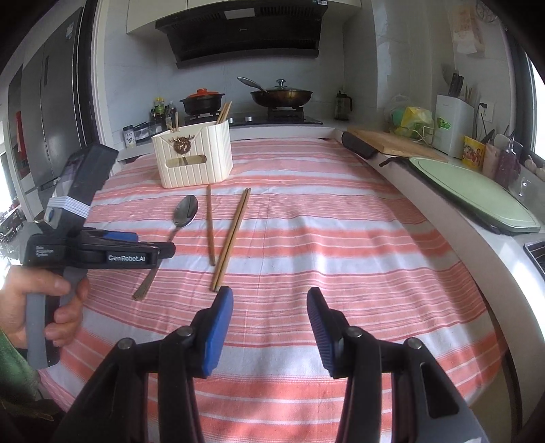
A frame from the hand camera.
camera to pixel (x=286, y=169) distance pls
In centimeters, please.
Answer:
46.2
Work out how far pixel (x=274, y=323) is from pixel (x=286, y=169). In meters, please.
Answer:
0.374
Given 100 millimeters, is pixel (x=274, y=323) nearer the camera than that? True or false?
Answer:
false
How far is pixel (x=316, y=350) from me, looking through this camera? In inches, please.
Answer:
5.6
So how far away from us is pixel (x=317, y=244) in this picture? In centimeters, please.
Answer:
25.0
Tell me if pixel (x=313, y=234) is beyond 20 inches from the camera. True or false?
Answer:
false
